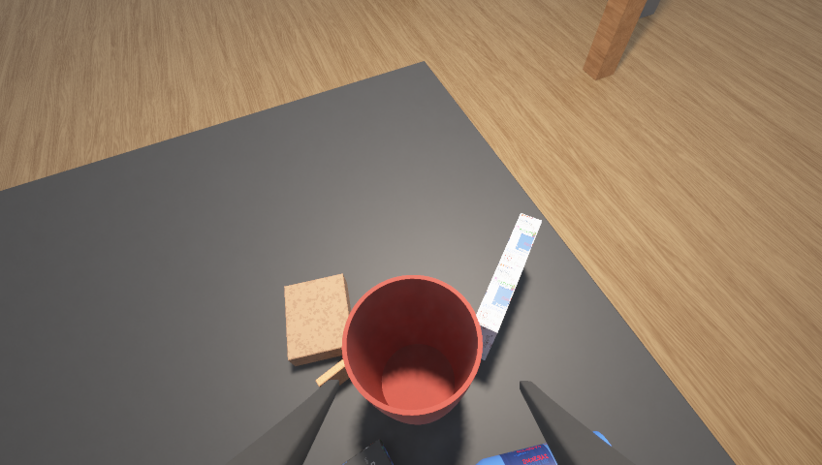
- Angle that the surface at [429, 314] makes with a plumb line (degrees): 4 degrees
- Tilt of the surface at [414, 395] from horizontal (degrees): 0 degrees
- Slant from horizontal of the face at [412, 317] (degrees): 86 degrees
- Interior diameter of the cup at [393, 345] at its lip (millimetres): 91 millimeters
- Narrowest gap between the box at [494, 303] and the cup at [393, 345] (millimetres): 11 millimeters
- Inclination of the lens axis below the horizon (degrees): 58 degrees
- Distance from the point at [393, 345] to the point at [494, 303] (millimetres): 117 millimeters
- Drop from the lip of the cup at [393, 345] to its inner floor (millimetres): 140 millimeters
